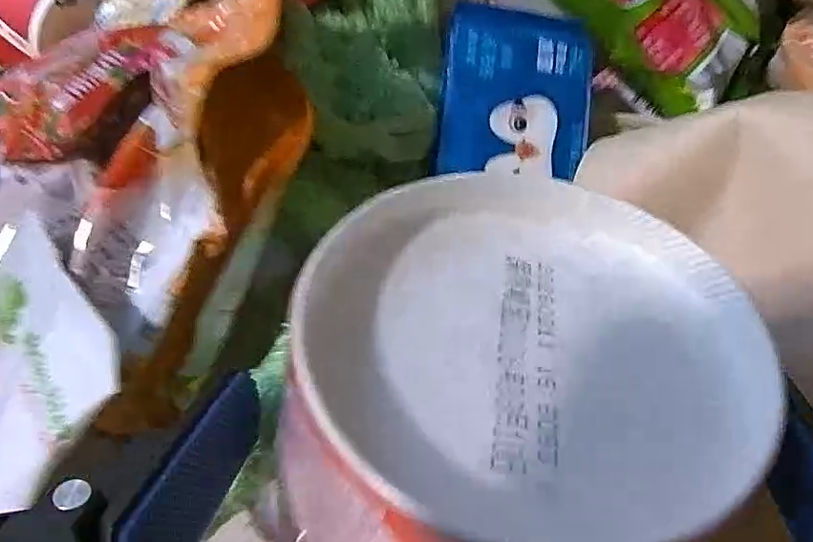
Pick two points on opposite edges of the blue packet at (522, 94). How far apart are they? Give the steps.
Physical size ≈ 4.1 cm
Edge pixels: (443, 87), (590, 101)
Size in the image = √((590 - 443)² + (101 - 87)²) = 148 px
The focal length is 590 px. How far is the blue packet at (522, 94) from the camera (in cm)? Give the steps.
Depth = focal length × physical size / size in the image = 590 × 4.1 / 148 = 16.3 cm
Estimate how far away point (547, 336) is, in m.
0.088
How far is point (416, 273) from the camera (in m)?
0.092
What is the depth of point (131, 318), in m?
0.117
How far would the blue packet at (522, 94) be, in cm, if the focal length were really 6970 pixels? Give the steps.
Depth = focal length × physical size / size in the image = 6970 × 4.1 / 148 = 193.1 cm
